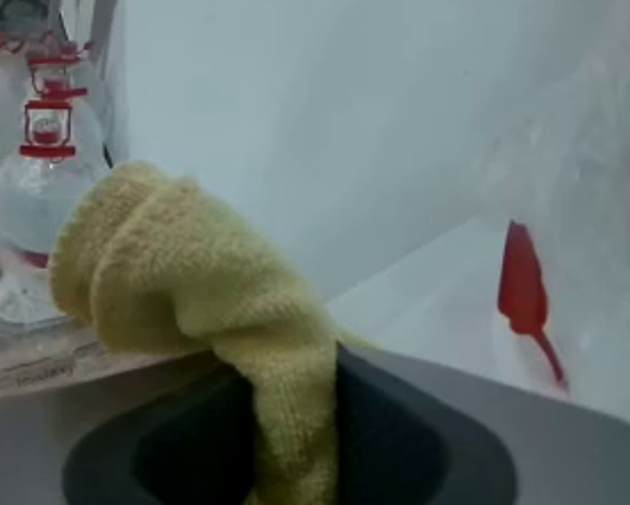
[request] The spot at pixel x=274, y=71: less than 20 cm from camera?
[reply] no
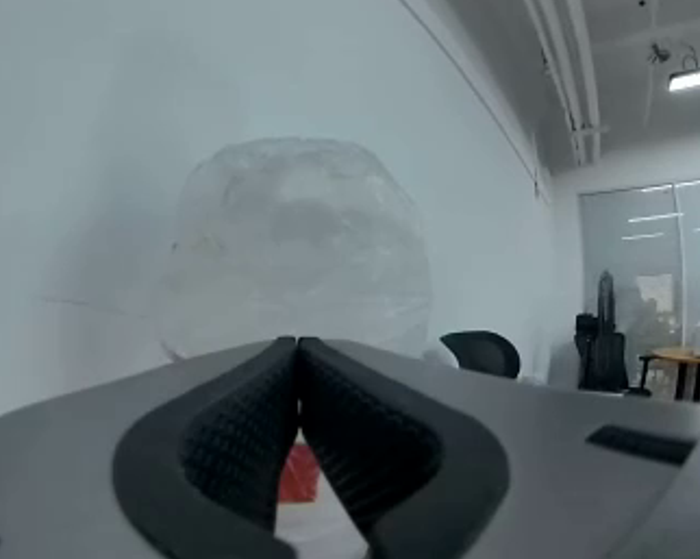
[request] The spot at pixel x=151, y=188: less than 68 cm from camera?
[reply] yes
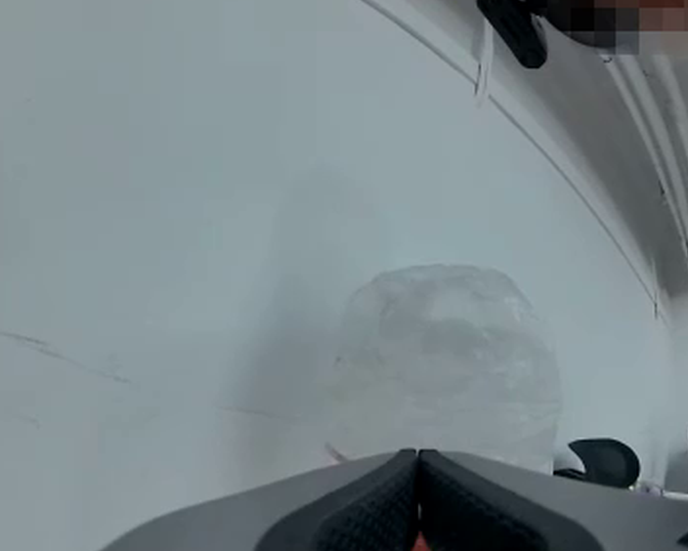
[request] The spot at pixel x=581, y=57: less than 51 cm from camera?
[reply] no
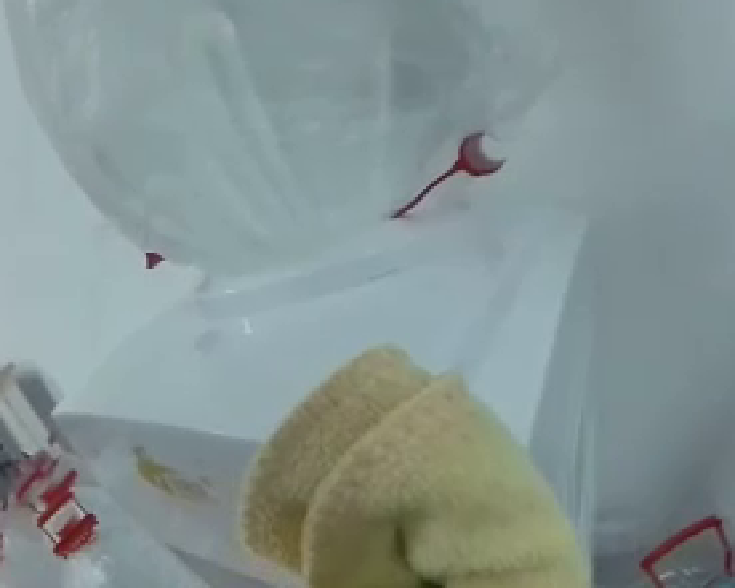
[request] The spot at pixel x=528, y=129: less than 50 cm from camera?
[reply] yes
